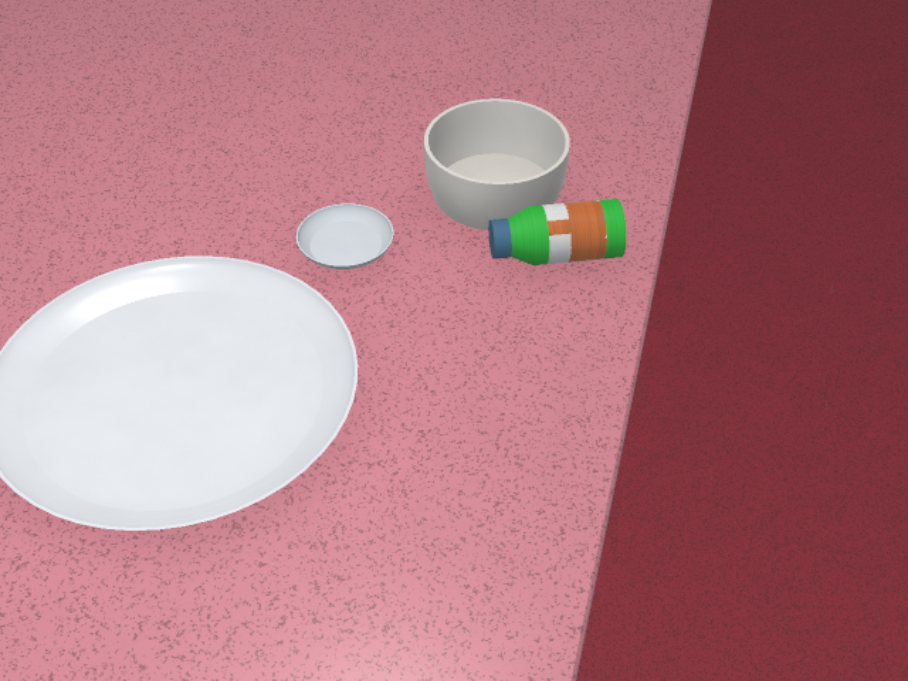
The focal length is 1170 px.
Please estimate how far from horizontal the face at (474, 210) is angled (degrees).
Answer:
82
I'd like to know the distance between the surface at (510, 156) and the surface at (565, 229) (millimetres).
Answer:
149
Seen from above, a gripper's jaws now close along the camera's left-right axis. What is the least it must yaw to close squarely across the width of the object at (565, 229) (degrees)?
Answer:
82
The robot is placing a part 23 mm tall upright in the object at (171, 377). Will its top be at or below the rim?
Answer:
no
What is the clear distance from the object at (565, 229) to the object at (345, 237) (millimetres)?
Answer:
74
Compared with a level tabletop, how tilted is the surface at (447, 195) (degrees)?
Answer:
84
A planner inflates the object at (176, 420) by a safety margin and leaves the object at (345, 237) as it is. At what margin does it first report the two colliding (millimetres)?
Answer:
27
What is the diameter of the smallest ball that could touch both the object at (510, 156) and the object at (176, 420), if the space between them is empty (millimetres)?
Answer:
138
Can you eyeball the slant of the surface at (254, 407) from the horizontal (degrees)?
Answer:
0
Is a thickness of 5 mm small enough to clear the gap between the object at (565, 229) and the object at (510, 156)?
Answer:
yes
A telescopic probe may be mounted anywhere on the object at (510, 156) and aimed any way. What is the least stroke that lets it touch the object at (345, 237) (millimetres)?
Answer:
45
